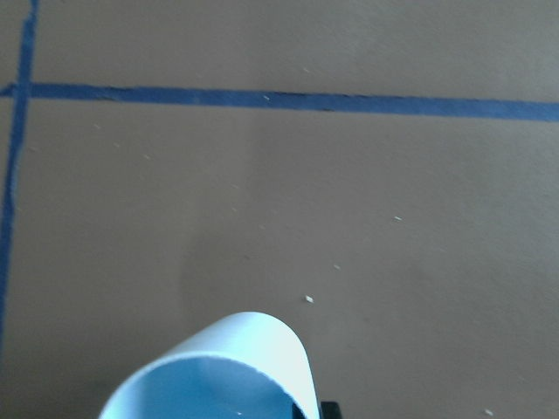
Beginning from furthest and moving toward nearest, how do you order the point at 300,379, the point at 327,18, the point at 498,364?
the point at 327,18 → the point at 498,364 → the point at 300,379

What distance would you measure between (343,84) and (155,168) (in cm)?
12.0

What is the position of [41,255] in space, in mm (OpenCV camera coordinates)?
(-144, 29, 244)

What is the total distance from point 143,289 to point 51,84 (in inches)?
5.51

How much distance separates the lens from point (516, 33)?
22.0cm

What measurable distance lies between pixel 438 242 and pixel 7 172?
10.22 inches

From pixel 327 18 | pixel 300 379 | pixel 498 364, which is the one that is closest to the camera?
pixel 300 379

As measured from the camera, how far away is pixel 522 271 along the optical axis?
0.696 ft

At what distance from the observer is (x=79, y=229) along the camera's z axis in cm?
24.2

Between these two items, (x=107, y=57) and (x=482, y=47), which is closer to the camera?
(x=482, y=47)

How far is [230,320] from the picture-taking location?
18.5cm

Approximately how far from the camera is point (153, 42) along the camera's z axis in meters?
0.244

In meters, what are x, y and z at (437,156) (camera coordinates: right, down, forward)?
(0.086, -0.028, 0.221)

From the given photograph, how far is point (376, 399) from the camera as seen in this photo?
21.6cm

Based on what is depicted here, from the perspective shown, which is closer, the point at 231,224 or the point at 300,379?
the point at 300,379

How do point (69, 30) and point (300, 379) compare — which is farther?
point (69, 30)

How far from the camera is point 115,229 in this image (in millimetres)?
239

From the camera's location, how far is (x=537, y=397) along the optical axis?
0.680 feet

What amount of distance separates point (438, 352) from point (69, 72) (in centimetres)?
27.0

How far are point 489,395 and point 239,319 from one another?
13.8 cm

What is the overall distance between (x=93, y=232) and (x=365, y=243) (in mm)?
159

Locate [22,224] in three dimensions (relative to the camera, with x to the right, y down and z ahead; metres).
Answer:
(-0.158, 0.010, 0.246)

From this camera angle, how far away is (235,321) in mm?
180
